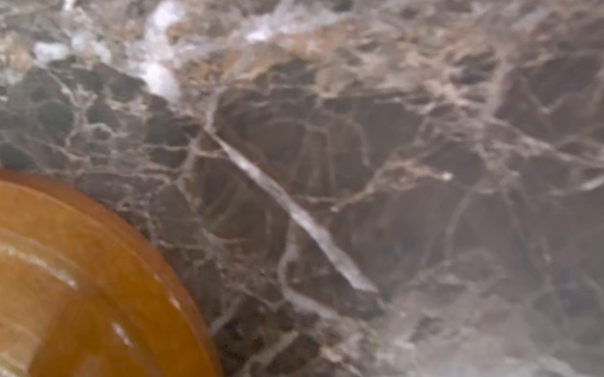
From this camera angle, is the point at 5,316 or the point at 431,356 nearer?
the point at 5,316

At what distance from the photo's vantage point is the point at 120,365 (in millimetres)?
86

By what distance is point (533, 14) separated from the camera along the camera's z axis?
0.339 ft

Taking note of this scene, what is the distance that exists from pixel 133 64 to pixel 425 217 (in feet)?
0.22

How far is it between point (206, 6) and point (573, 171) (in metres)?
0.08

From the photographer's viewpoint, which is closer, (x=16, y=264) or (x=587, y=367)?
(x=16, y=264)

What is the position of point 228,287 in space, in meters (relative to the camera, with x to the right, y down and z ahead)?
(-0.016, 0.019, 0.099)

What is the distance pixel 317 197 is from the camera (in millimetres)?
100

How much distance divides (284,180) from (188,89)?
2.7cm

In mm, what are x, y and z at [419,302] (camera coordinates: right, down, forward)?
(22, 21, 107)

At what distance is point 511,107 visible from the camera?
105 mm

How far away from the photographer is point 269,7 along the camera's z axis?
9.3cm

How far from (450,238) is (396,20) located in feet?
0.14

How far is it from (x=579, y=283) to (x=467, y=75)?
45 millimetres

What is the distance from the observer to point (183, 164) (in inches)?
3.70

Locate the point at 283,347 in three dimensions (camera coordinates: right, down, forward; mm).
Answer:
(-5, 31, 103)

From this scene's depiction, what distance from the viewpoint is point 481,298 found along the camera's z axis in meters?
0.11

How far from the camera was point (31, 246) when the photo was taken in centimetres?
7.9

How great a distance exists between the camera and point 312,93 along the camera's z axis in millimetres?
97

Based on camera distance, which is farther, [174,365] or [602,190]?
[602,190]
